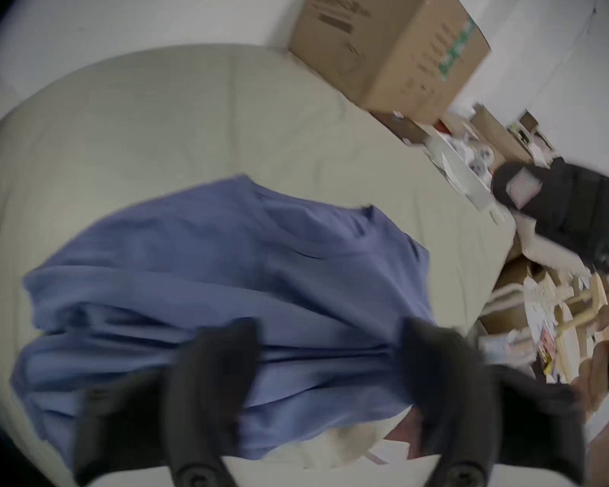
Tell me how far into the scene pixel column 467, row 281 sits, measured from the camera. 12.8in from the camera.
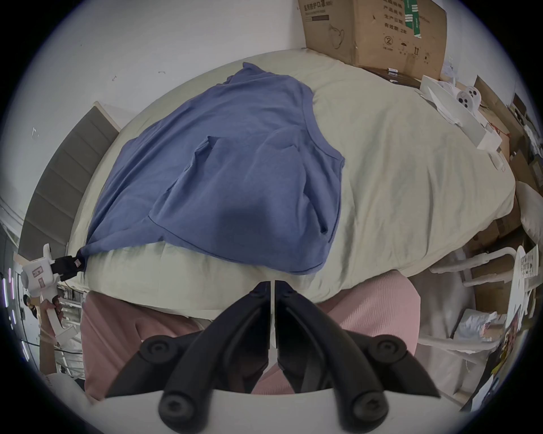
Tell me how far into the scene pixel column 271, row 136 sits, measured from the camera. 8.4in from the camera.
